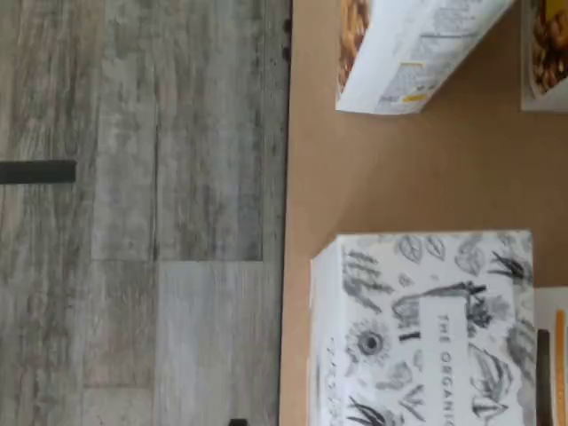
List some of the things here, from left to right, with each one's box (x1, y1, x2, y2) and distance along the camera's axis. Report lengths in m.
white food box: [308, 231, 536, 426], 0.169 m
white food box: [336, 0, 514, 114], 0.272 m
white food box: [522, 0, 568, 112], 0.336 m

